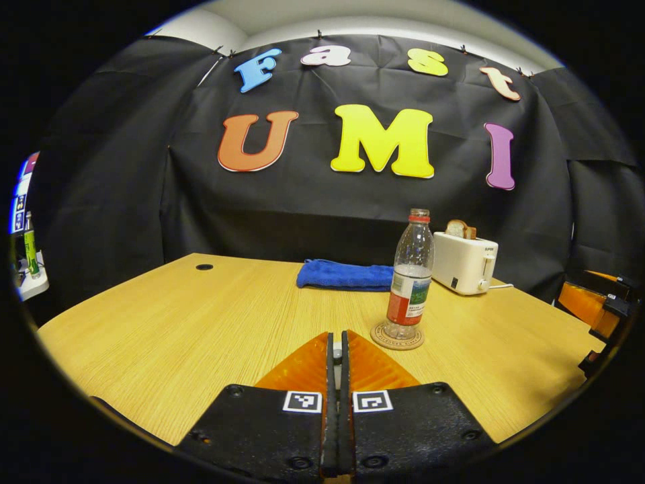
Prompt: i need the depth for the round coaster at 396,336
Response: about 28.1 cm

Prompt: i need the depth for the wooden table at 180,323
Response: about 26.4 cm

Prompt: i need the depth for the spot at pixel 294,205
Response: about 65.9 cm

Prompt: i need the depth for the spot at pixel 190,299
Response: about 34.9 cm

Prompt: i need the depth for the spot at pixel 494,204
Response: about 56.7 cm

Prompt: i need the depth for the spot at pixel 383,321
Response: about 33.8 cm

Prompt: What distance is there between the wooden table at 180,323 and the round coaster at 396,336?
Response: about 34.1 cm

